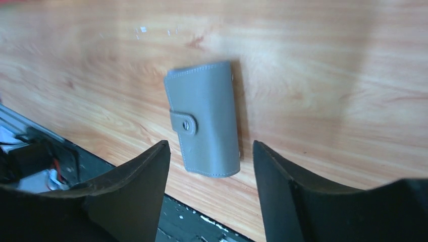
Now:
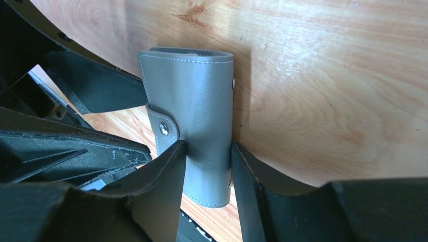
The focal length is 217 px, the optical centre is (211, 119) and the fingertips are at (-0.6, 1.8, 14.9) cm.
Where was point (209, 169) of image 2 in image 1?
[219, 142]
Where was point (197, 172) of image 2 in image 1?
[209, 148]
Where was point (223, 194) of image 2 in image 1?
[233, 164]
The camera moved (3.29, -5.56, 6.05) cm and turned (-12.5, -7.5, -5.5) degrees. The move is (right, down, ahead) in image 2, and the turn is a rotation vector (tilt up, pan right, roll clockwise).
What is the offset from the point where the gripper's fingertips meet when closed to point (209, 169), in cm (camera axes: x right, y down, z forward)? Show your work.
Match in image 1: (219, 142)
Lens distortion: small
Corrected for the turn = (219, 142) rotated by (12.5, 7.5, 5.5) degrees = (248, 97)
Shift in y = 97 − 169 = -72 px
Pixels from centre = 97 − 119 = -22 px
Depth = (focal length × move down − pixels from centre × move ahead) ÷ shift = (217 × (-5.56) − (-22) × 6.05) ÷ (-72) = (-1206.52 − (-133.1)) ÷ (-72) = -1073.42 ÷ (-72) = 14.9 cm
Right of the camera = (x − centre x) × depth ÷ focal length = (209 − 211) × 14.9 ÷ 217 = -0.1 cm
Down from the camera = (y − centre y) × depth ÷ focal length = (169 − 119) × 14.9 ÷ 217 = 3.4 cm
From the fingertips = (right, down, depth) − fingertips = (-0.1, 3.4, 14.9) − (-0.6, 1.8, 14.9) = (0.5, 1.6, 0.0) cm
Would closing now pinch that exact spot? maybe
